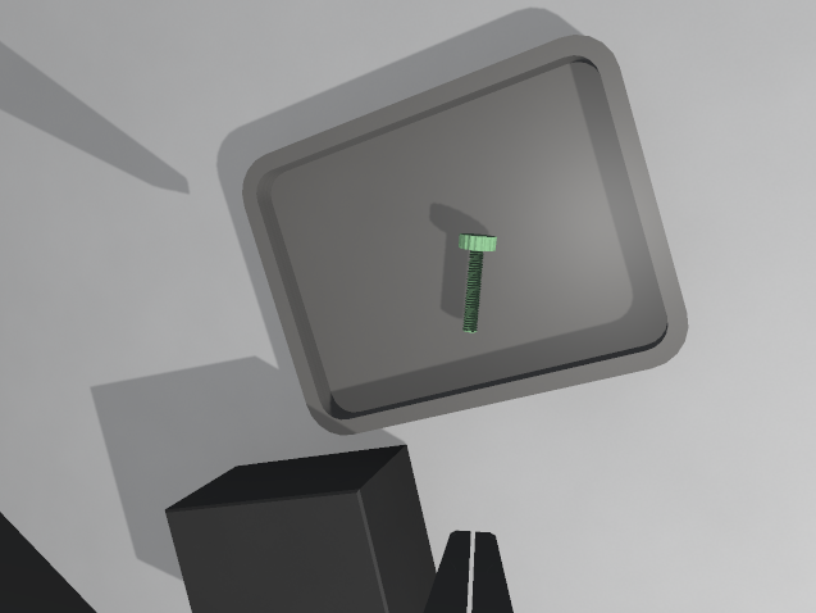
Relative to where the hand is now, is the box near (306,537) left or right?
left
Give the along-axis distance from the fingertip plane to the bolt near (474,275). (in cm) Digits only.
8.7
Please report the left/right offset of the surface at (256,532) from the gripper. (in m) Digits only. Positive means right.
-0.071
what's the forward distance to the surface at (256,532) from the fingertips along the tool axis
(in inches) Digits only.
2.4
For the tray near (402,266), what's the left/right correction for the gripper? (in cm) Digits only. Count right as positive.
-2.7
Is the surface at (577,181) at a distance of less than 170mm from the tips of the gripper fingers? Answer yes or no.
Yes.
